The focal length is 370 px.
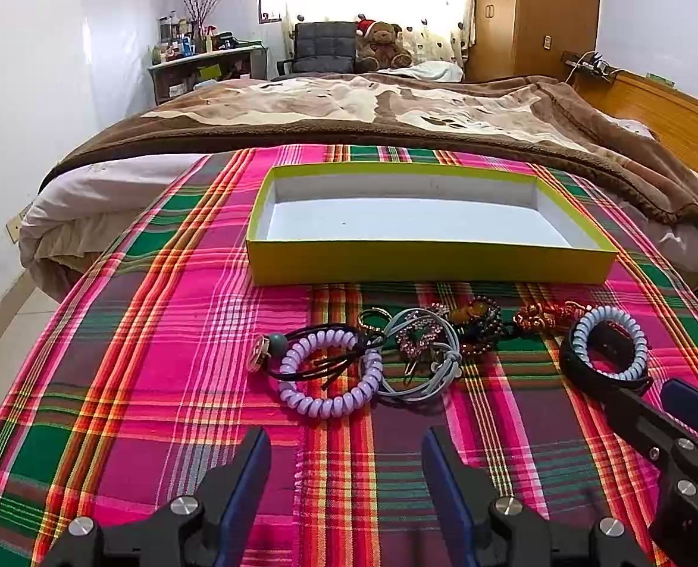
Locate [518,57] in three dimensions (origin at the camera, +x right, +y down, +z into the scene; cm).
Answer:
(92.2, -129.8, 159.7)

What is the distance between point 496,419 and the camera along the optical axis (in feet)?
0.524

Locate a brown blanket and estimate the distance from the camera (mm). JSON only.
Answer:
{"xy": [410, 110], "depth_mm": 1056}

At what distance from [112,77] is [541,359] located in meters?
2.319

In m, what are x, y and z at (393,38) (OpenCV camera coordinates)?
(0.305, -1.736, 2.144)

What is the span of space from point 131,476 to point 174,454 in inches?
0.96

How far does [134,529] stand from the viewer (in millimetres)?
59

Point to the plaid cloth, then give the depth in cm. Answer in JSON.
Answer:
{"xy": [160, 384], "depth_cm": 17.2}

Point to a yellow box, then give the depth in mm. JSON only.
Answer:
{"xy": [428, 266], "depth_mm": 233}

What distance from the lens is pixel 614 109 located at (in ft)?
4.341

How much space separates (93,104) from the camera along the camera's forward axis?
1407mm

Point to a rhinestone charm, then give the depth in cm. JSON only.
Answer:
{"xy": [418, 342], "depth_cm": 18.7}

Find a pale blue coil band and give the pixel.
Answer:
[610, 342]

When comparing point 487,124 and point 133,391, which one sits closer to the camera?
point 133,391

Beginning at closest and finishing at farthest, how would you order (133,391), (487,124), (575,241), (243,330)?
(133,391) < (243,330) < (575,241) < (487,124)

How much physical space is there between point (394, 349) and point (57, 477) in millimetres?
194

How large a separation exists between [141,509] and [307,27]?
9.075 ft

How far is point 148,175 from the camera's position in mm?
561

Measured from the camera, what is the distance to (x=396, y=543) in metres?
0.113

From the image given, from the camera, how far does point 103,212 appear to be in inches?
22.18

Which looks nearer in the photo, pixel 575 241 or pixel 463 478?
pixel 463 478

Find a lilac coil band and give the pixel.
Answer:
(329, 372)

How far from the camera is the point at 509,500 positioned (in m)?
0.069
